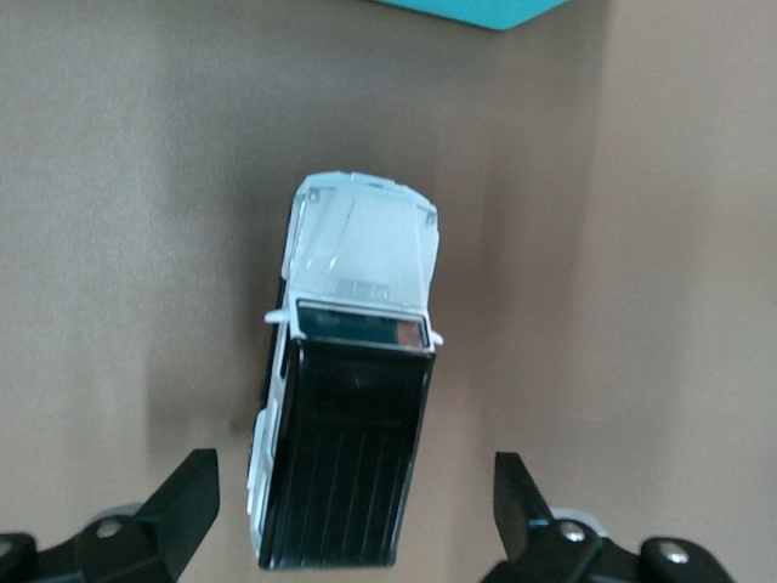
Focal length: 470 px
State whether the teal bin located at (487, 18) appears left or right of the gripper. right
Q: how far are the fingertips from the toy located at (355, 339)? about 5.5 centimeters
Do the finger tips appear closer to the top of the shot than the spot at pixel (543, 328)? no
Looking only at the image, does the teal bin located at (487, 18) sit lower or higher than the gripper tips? higher
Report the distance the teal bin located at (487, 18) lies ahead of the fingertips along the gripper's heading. about 2.2 centimeters
